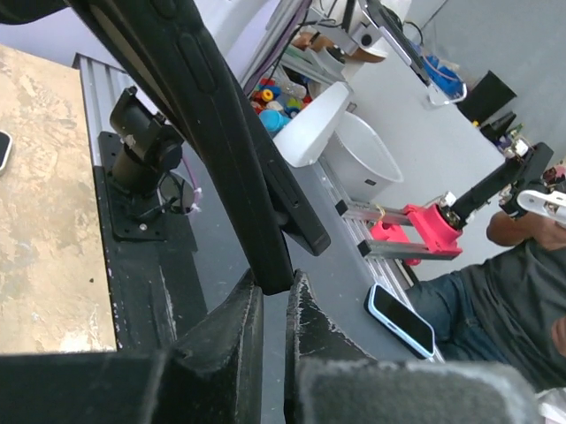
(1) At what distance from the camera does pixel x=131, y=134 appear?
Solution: 461 mm
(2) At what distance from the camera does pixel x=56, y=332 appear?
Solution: 375 mm
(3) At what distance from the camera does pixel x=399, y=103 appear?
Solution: 2753 mm
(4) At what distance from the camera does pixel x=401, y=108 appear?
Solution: 2741 mm
